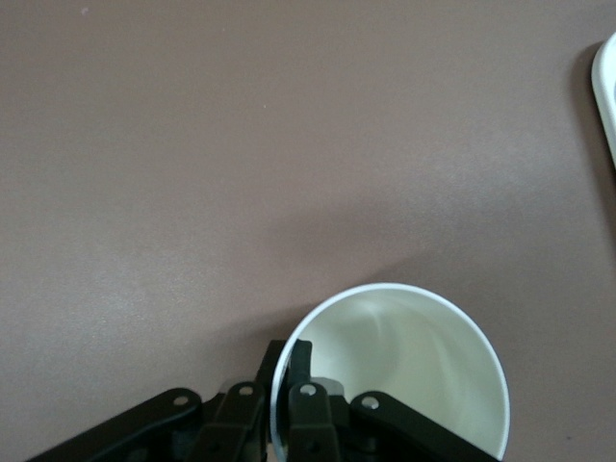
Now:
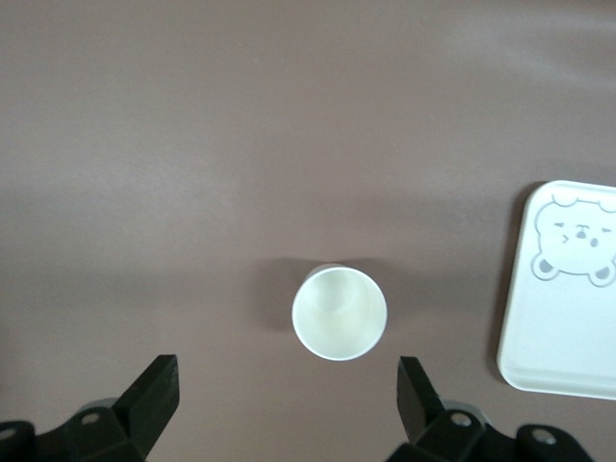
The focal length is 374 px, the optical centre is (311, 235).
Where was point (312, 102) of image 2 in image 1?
[199, 45]
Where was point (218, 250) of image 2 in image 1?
[122, 342]
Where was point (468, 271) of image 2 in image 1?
[550, 220]
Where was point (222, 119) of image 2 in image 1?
[59, 119]
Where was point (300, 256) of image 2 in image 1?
[270, 298]
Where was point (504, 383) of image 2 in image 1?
out of view
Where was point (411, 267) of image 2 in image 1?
[459, 246]
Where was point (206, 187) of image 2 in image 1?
[65, 239]
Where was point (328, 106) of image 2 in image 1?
[227, 42]
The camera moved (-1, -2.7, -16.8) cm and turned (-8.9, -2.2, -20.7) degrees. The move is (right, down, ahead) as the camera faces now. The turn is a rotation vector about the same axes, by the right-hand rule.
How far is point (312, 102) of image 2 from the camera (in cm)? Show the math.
Match in image 1: (199, 45)
Lens distortion: small
Without the rotation = (199, 45) rotated by (8.9, 2.2, 20.7) degrees = (296, -61)
Shift in y = -61 - 102 = -163 px
Pixels from centre = -61 - 235 = -296 px
Depth = (focal length × move down - pixels from centre × move ahead) / shift = (374 × (-2.7) - (-296) × (-16.8)) / (-163) = (-1009.8 - 4972.8) / (-163) = -5982.6 / (-163) = 36.7 cm
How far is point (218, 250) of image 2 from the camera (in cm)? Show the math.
Match in image 1: (122, 342)
Lens distortion: small
Without the rotation = (122, 342) rotated by (8.9, 2.2, 20.7) degrees = (128, 214)
Shift in x = 128 - 218 = -90 px
Pixels from centre = 128 - 311 = -183 px
Depth = (focal length × move right - pixels from centre × move ahead) / shift = (374 × (-1) - (-183) × (-16.8)) / (-90) = (-374 - 3074.4) / (-90) = -3448.4 / (-90) = 38.3 cm
